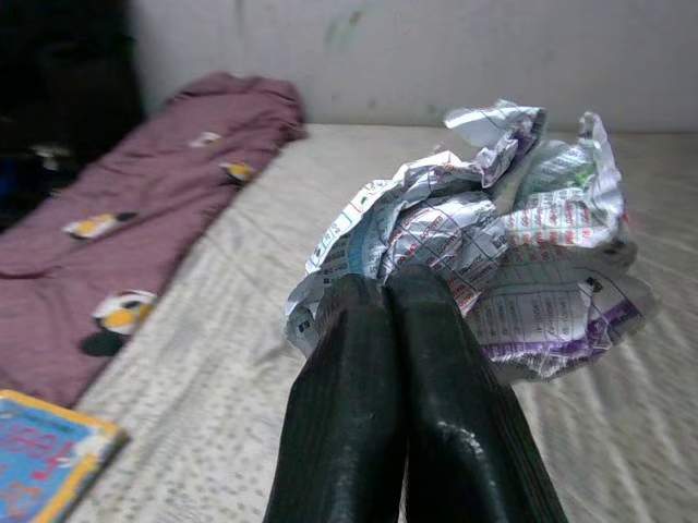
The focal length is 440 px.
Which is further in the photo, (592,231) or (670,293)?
(670,293)

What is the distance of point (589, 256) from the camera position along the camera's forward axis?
116 millimetres

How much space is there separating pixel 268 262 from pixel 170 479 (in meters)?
0.40

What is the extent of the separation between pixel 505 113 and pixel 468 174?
2.6cm

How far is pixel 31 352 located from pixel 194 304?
0.723ft

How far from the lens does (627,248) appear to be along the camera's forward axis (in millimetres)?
112

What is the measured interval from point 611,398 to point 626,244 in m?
0.52

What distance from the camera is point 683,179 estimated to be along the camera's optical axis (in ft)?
3.33

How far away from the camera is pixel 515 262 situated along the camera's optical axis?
0.12 m

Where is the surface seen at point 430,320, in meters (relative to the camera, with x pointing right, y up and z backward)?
(0.013, -0.010, -0.072)

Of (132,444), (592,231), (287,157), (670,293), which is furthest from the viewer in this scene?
(287,157)

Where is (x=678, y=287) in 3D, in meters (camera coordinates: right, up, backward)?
(0.532, -0.047, -0.708)

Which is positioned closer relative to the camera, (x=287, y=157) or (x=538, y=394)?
(x=538, y=394)

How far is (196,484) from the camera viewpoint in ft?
1.53

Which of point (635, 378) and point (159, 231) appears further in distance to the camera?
point (159, 231)

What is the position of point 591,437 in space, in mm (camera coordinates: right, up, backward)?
(272, -201, -493)

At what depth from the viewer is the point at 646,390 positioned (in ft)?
1.79

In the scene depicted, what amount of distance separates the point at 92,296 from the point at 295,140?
29.74 inches

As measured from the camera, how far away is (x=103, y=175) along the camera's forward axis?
1.05 meters

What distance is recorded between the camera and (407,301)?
0.265 feet

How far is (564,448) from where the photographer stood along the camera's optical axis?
48.3cm

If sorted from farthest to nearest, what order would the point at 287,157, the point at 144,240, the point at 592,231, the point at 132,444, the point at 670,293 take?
the point at 287,157, the point at 144,240, the point at 670,293, the point at 132,444, the point at 592,231

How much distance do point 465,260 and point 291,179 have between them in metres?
0.98
